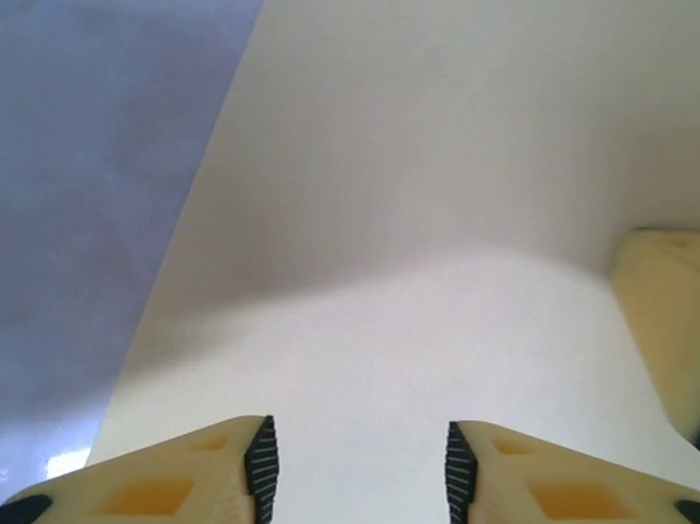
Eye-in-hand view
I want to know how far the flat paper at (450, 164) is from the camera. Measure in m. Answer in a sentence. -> In this image, the depth of the flat paper at (450, 164) is roughly 0.12 meters.
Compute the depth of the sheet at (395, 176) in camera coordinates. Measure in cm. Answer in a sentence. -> The sheet at (395, 176) sits 12 centimeters from the camera.
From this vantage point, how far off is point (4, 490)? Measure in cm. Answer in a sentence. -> The camera sees point (4, 490) at a depth of 10 centimeters.
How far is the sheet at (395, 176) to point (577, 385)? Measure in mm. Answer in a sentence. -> A straight line from the sheet at (395, 176) to point (577, 385) would be 92 millimeters long.
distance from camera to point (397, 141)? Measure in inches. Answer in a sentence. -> The depth of point (397, 141) is 5 inches.
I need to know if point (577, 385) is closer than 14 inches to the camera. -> yes
